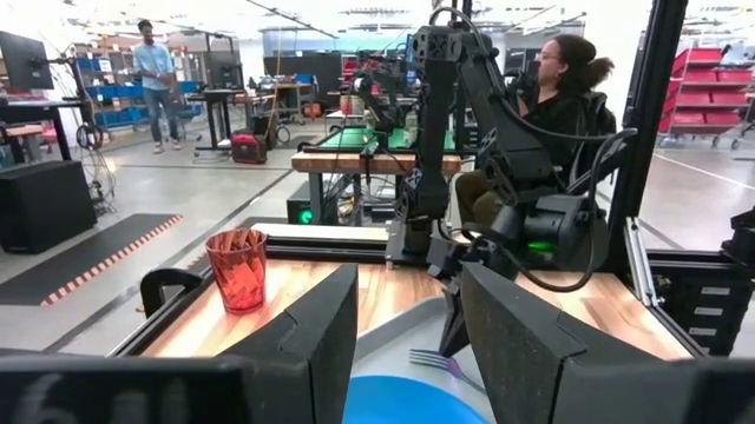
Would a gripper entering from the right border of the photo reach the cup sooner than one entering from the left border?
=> no
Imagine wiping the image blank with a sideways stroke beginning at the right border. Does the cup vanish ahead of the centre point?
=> no
